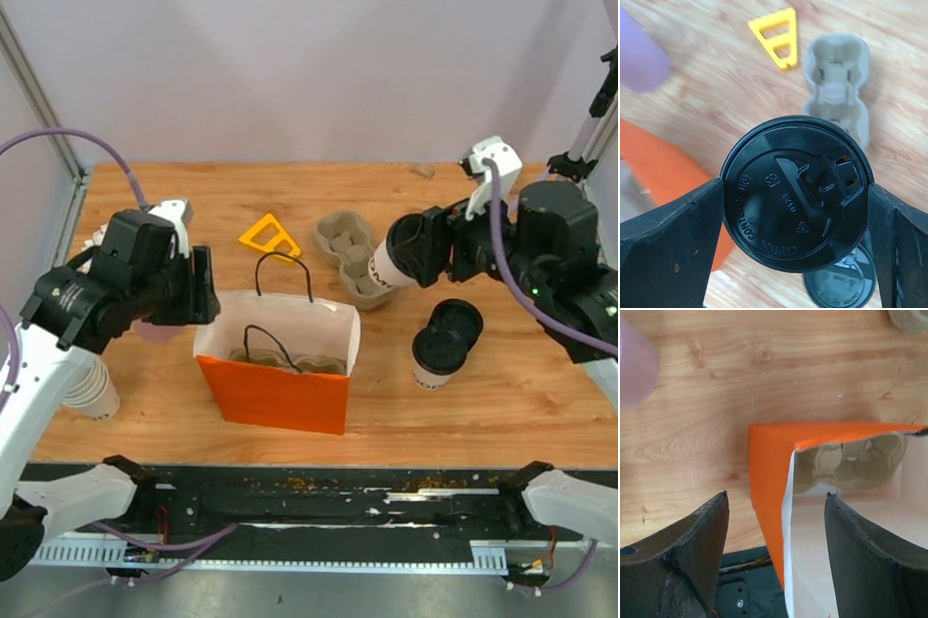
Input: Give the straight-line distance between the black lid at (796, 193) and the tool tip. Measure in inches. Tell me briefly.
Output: 0.3 in from the fingertips.
